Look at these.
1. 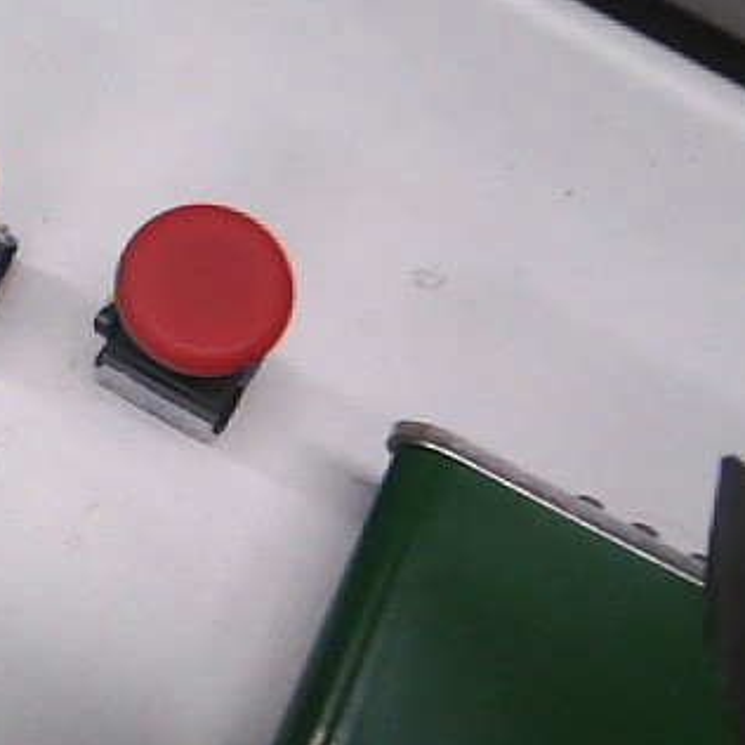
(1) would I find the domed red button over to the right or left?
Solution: left
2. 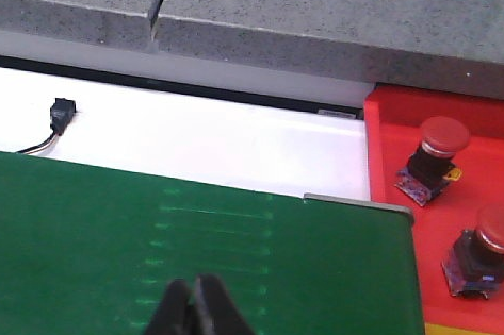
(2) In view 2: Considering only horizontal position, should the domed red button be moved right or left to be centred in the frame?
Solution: left
